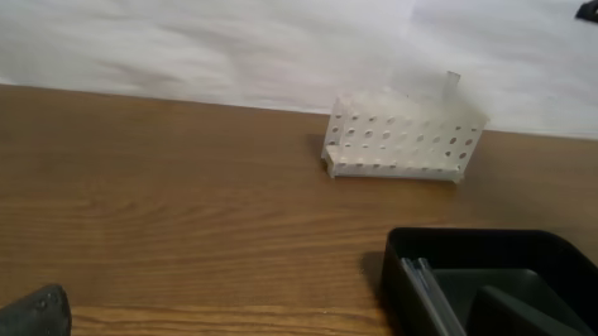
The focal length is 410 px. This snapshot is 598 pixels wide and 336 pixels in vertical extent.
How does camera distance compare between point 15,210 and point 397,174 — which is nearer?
point 15,210

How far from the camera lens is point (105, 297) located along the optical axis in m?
0.295

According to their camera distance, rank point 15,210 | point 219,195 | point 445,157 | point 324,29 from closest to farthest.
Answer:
point 15,210 < point 219,195 < point 445,157 < point 324,29

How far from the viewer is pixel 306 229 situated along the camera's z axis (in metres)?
0.413

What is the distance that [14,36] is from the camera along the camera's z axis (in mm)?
532

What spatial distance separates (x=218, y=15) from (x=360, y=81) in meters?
0.243

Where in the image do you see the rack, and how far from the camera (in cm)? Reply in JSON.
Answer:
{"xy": [401, 139], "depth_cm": 50.0}

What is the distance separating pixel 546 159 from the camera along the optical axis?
0.679 meters

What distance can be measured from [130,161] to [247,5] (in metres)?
0.274

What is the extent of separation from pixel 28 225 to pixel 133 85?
12.38 inches

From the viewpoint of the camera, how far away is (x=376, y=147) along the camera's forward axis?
500mm

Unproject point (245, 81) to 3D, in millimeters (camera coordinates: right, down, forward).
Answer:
(-83, -134, 626)

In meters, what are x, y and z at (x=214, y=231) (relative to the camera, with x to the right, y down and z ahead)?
(-0.080, 0.060, 0.382)

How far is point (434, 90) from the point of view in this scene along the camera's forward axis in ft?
2.257

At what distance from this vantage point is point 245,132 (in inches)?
22.40

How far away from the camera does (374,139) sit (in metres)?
0.494

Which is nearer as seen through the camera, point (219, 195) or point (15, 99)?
point (219, 195)

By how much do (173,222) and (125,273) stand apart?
0.073 m
